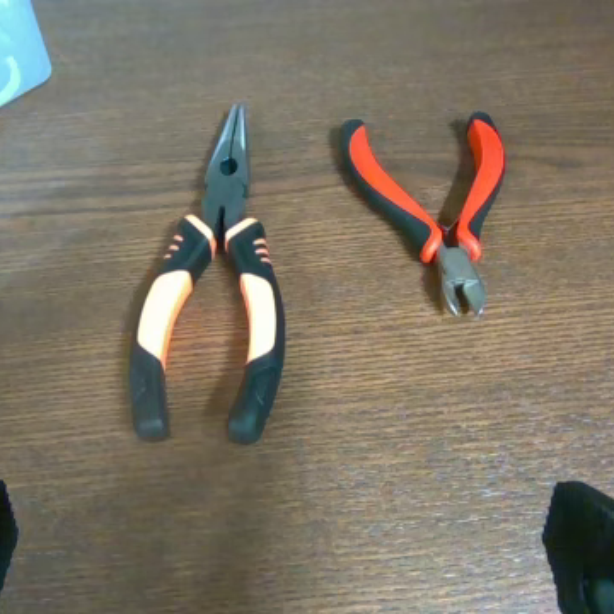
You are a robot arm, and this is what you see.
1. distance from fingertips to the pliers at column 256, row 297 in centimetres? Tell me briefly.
Distance is 11.5 cm.
